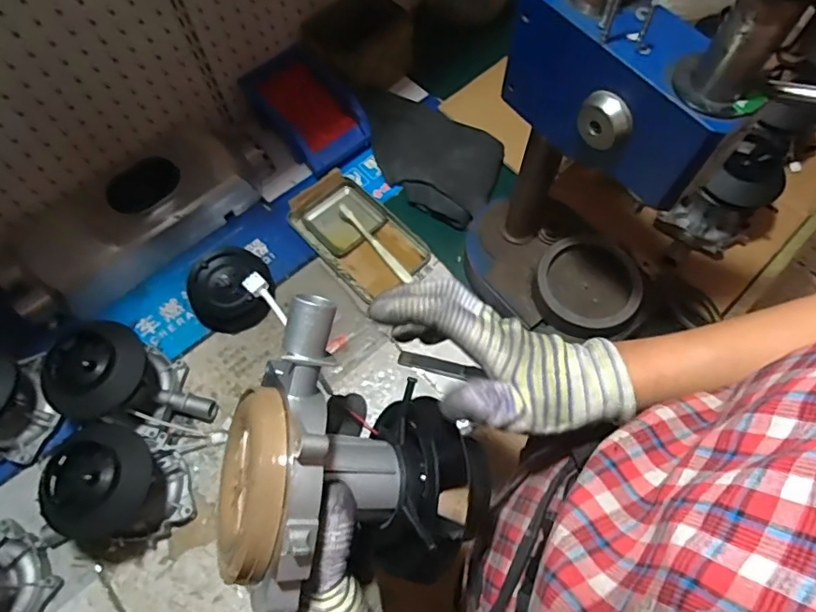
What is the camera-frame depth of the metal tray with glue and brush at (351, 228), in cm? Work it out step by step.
Edges: (311, 185), (405, 281)
Physical span across the line of sight ≈ 19.2 cm
Span in the image = √((405 − 311)² + (281 − 185)²) = 134 px
Focal length ≈ 540 px
Depth = focal length × physical span ÷ span in the image = 540 × 19.2 ÷ 134 = 77.4 cm
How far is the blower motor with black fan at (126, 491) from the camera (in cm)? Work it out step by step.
Edges: (37, 493), (193, 493)
Physical span across the line of sight ≈ 16.7 cm
Span in the image = 193 − 37 = 156 px
Depth = focal length × physical span ÷ span in the image = 540 × 16.7 ÷ 156 = 57.8 cm
